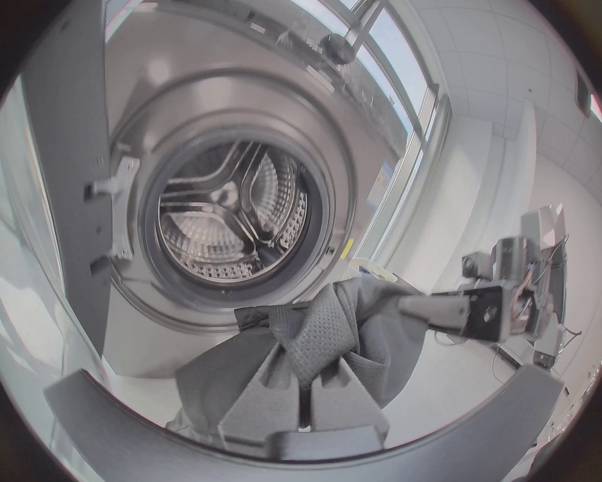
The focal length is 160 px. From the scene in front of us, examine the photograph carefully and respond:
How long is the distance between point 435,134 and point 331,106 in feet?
8.640

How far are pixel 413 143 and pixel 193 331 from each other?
8.496ft

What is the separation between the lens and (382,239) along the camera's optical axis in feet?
6.850

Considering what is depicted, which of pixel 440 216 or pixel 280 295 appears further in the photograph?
pixel 440 216

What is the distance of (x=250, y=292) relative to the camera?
0.343 m

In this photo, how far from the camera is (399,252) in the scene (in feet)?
7.066

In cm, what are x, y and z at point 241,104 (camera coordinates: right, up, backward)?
(-7.4, 16.9, -15.9)

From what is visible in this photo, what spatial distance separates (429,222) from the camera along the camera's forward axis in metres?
1.885

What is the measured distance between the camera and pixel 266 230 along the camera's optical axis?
0.621 metres

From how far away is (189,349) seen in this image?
27.7cm

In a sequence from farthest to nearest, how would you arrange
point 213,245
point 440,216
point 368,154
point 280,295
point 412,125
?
1. point 440,216
2. point 412,125
3. point 213,245
4. point 280,295
5. point 368,154

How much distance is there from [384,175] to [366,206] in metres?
0.092

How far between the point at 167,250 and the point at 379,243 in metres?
2.283

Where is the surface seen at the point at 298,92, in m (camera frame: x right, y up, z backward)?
(-0.003, 0.206, -0.178)

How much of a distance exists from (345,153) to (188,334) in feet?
1.517

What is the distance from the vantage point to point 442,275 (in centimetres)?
179.2

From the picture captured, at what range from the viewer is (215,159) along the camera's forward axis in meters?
0.397

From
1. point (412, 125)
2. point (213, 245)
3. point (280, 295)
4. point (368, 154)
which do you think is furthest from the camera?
point (412, 125)

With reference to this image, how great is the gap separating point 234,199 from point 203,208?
0.326ft

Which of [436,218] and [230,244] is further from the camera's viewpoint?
[436,218]

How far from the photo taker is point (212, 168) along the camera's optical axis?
1.318ft

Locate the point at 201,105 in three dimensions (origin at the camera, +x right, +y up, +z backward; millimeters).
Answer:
(-116, 157, -136)
